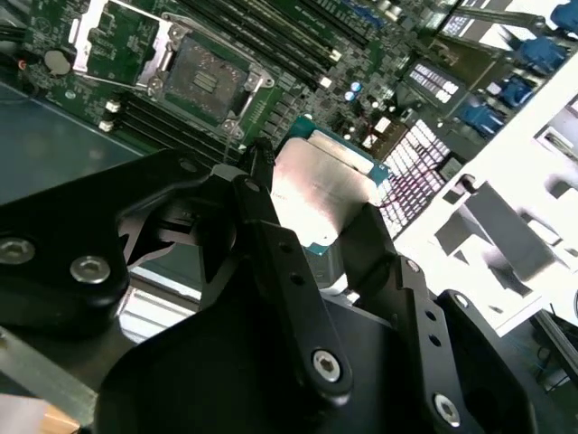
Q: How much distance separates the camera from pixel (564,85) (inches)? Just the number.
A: 6.5
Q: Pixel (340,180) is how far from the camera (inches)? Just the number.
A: 5.8
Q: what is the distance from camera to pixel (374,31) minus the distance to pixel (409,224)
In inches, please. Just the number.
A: 3.1
